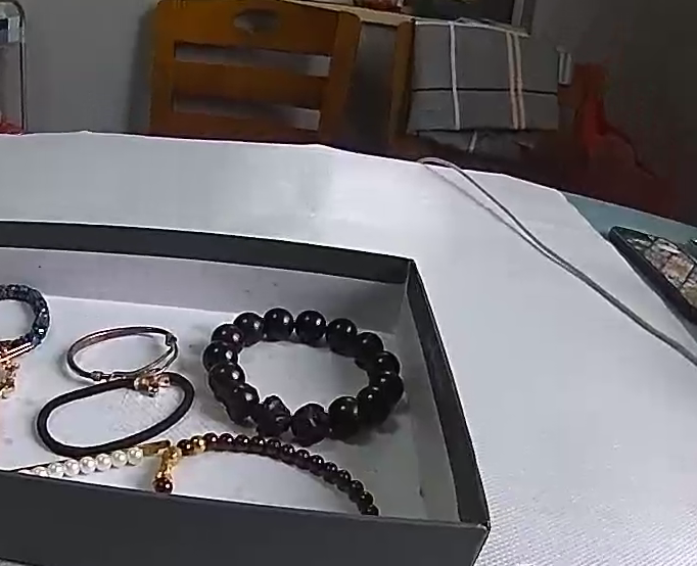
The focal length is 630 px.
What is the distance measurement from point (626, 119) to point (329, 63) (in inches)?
24.51

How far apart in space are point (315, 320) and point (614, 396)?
0.161 metres

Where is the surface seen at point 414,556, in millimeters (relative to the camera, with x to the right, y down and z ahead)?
(19, 70, 153)

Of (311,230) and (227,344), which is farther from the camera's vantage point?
(311,230)

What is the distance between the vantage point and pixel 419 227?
46.5 centimetres

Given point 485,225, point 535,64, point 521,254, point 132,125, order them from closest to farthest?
1. point 521,254
2. point 485,225
3. point 535,64
4. point 132,125

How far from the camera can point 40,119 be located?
125.8cm

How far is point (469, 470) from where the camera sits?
17.4cm

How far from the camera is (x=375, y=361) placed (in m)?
0.270

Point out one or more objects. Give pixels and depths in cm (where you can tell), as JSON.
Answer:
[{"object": "black hair tie", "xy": [117, 414]}, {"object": "pearl strand", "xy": [96, 465]}, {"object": "large black bead bracelet", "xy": [303, 378]}, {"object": "dark flat case", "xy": [694, 274], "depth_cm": 49.0}, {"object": "cable", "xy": [581, 273]}, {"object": "shallow black tray", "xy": [142, 529], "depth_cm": 14.6}]

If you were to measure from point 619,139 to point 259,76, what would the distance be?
71.8 cm

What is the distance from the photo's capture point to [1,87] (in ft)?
3.735

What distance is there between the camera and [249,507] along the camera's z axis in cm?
14.3

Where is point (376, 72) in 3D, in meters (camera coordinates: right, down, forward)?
(0.067, -0.423, 1.211)

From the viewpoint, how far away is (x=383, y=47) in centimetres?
119.1

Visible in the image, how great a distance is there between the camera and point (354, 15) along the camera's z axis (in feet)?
3.758

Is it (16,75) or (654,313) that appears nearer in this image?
(654,313)

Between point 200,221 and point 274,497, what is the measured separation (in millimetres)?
256
